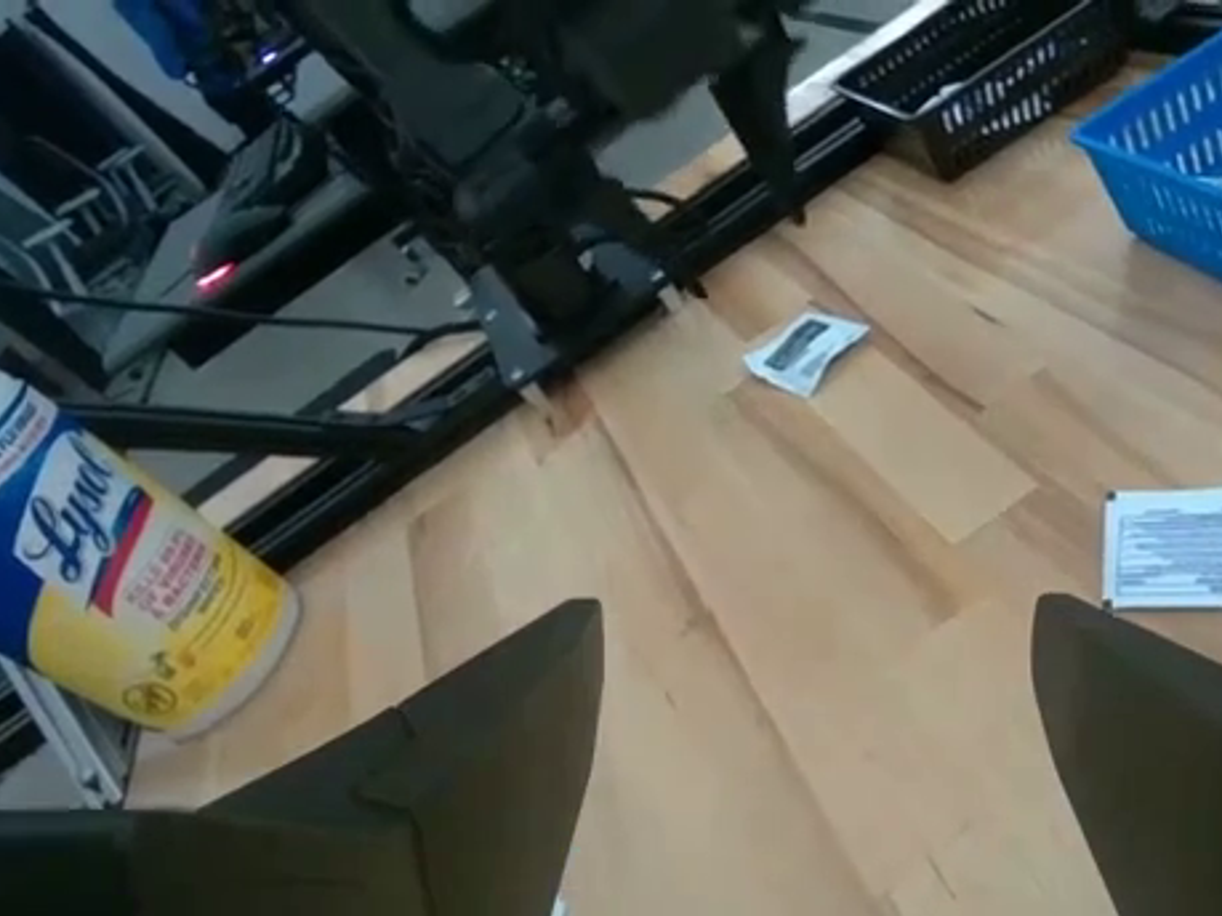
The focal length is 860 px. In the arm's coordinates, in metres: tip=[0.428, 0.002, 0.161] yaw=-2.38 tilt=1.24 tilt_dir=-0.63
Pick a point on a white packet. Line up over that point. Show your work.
White packet: at (789, 360)
Going straight down, the gripper lands: below the image
Offset right in the image ≈ -0.065 m
Offset up in the image ≈ 0.312 m
Image right, in the arm's axes = (cos(yaw), sin(yaw)) = (cos(-2.38), sin(-2.38)) = (-0.724, -0.690)
Image up, in the arm's axes = (-sin(yaw), cos(yaw)) = (0.690, -0.724)
Move = offset right × image right + offset up × image up = -0.065 × (-0.724, -0.690) + 0.312 × (0.690, -0.724) = (0.262, -0.181) m
New position = tip + move = (0.428, 0.002) + (0.262, -0.181) = (0.690, -0.179) m
Length of the move = √(0.262² + (-0.181)²) = 0.318 m
Lined up to begin with (within 0.02 m)? 0.318 ≥ 0.02, so no
